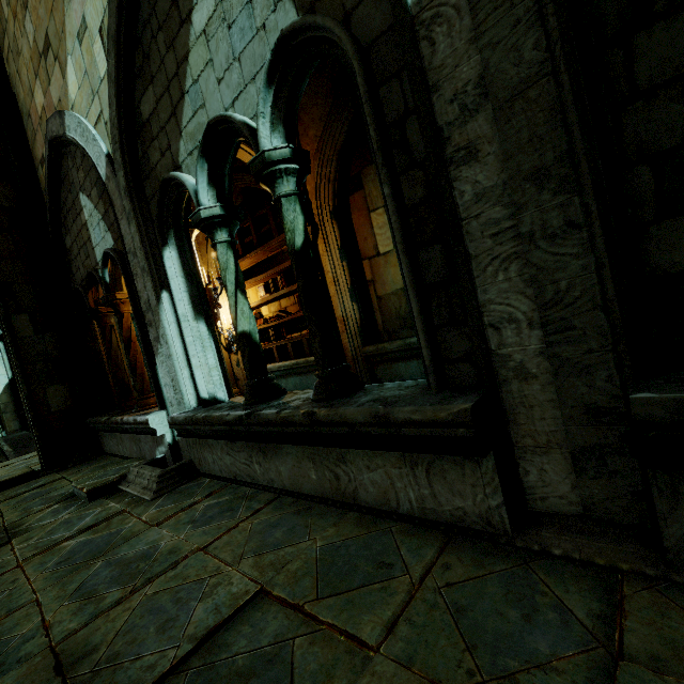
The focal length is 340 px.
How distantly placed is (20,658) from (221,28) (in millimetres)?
4262

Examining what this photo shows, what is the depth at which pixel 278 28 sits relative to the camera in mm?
2316

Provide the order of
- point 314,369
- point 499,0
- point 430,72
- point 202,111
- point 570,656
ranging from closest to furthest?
point 570,656, point 499,0, point 430,72, point 202,111, point 314,369

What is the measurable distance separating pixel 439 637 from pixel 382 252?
573 centimetres

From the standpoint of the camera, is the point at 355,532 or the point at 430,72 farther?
the point at 355,532

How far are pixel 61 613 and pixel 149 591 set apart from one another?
20.8 inches

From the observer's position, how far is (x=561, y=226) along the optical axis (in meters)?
1.42

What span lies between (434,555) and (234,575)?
1.18m

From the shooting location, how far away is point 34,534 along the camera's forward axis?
337 centimetres

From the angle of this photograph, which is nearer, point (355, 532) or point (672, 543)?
point (672, 543)

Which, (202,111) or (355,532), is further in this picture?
(202,111)

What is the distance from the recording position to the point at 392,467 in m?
2.10

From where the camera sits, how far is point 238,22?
8.35 ft

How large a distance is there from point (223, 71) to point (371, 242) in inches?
157

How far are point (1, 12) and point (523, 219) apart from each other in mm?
9875

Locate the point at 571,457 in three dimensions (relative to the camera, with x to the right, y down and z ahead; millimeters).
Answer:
(1048, 530, 1563)

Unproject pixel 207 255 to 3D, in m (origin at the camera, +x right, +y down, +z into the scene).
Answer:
(-3.50, -2.25, 8.93)

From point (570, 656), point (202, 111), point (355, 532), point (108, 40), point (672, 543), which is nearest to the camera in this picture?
point (570, 656)

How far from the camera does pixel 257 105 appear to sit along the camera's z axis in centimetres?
240

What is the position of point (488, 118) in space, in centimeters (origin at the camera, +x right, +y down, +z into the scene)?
(65, -99, 152)

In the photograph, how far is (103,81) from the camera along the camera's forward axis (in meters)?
4.05

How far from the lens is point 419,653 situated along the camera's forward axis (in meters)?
1.31

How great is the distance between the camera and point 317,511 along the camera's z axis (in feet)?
8.36
